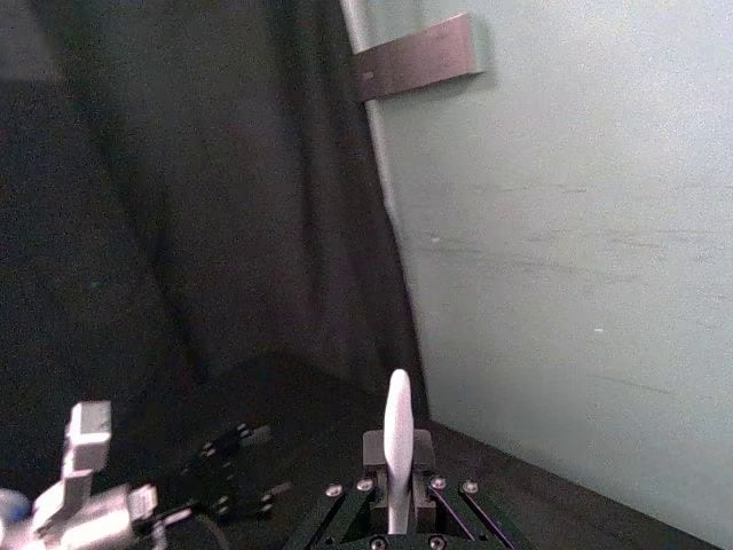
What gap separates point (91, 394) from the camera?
80.7 centimetres

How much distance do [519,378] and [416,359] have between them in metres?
0.250

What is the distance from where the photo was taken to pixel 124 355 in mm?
825

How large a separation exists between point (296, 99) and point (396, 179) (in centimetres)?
25.9

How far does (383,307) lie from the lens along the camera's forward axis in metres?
1.030

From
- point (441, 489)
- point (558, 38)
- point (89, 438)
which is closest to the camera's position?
point (441, 489)

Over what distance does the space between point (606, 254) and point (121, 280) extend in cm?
81.7

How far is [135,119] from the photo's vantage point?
758 mm

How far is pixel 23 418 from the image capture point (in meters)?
0.755

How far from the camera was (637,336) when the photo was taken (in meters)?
0.712

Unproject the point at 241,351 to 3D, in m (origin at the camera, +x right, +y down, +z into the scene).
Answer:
(-0.270, 0.163, 0.978)

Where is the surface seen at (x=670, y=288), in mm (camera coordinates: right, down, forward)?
(446, 18, 654)

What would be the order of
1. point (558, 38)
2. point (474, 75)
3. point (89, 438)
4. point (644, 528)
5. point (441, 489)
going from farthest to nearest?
point (474, 75)
point (558, 38)
point (644, 528)
point (89, 438)
point (441, 489)

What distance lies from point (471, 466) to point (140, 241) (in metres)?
0.663

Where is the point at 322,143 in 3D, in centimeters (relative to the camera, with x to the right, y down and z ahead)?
(-8.7, -26.7, 91.0)

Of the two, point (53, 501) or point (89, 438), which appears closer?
point (89, 438)

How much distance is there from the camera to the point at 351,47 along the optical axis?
86.5 cm

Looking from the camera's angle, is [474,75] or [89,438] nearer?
[89,438]

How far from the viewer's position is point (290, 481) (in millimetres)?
615

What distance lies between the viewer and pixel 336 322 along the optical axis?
103.6cm

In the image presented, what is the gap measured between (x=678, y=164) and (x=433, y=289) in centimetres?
51.4

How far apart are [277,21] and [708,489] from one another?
107.8 centimetres

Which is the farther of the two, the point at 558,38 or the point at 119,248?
the point at 119,248
